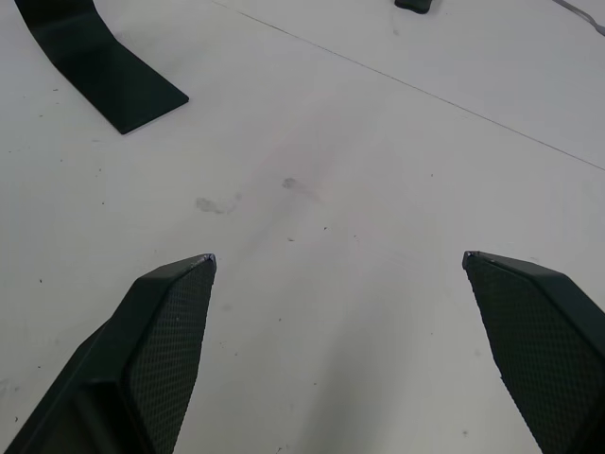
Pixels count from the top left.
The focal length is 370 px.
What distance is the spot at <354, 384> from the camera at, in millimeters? 162
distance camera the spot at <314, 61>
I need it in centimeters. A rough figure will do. 31
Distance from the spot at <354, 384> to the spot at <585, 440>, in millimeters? 110
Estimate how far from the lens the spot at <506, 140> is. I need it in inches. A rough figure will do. 11
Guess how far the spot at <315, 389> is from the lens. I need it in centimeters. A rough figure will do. 16
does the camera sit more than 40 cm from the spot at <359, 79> no
